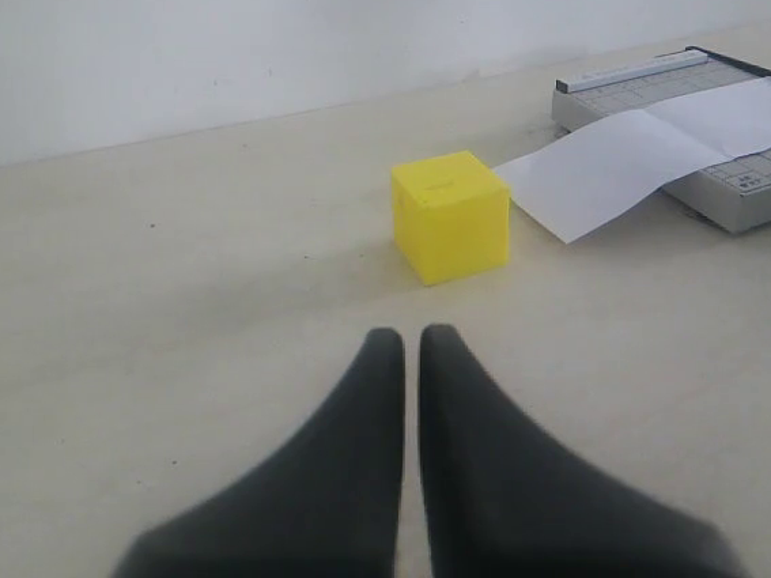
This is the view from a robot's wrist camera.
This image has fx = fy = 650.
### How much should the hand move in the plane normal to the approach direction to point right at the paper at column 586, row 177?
right by 0.140 metres, then down by 0.068 metres

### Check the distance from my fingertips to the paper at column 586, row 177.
0.391 metres

